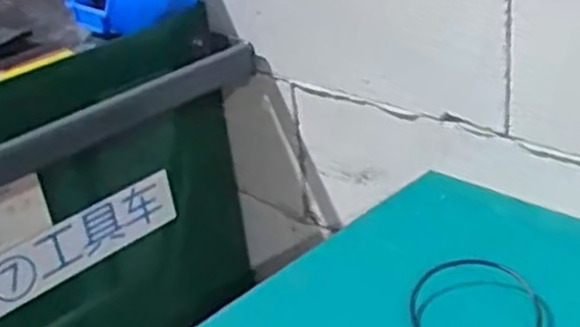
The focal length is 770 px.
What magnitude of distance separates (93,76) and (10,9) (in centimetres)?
25.9

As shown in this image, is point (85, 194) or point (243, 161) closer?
point (85, 194)

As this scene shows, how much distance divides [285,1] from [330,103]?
0.401 ft

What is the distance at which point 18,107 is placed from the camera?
77.9cm

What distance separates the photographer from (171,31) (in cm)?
91.8

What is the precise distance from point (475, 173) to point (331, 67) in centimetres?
19.5

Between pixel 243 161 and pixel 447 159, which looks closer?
pixel 447 159

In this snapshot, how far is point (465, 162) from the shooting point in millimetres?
782

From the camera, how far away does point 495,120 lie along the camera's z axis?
0.730m

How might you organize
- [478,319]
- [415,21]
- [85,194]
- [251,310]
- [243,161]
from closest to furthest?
[478,319], [251,310], [415,21], [85,194], [243,161]

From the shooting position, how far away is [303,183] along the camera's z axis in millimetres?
974

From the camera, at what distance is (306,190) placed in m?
0.975

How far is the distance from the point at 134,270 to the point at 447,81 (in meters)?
0.756

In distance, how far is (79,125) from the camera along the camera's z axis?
777 millimetres

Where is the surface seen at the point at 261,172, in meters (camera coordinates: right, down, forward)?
(-0.037, 0.012, 1.023)

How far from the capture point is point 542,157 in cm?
71.8

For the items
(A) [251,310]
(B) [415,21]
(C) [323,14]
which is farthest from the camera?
(C) [323,14]

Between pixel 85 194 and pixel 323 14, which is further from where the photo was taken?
pixel 85 194

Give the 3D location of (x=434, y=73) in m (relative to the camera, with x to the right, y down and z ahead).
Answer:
(0.141, -0.088, 0.757)

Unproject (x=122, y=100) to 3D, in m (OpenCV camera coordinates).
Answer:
(-0.169, -0.064, 0.790)

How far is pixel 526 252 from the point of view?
2.060 ft

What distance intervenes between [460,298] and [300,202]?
415 millimetres

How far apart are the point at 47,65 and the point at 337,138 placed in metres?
0.323
